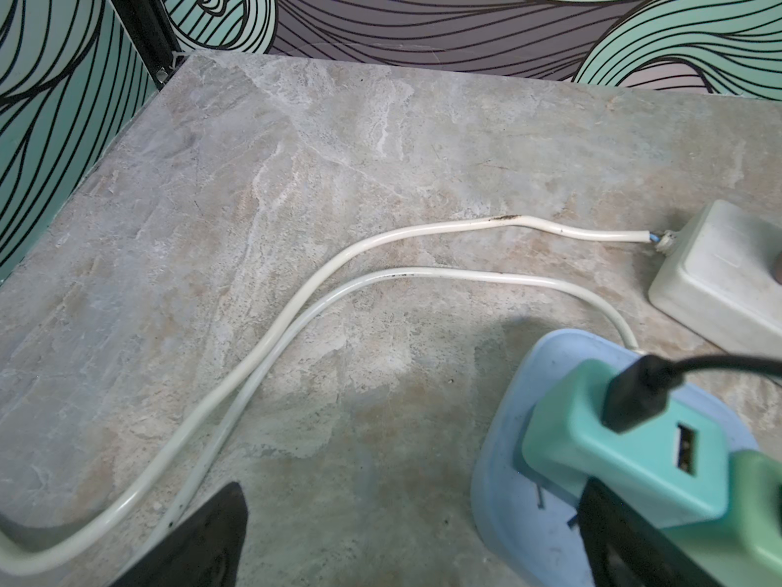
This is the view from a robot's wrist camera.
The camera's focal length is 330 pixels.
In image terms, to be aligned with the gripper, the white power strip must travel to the left.
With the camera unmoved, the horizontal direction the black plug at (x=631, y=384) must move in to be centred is left.
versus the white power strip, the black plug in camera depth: closer
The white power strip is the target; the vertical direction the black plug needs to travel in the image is up.
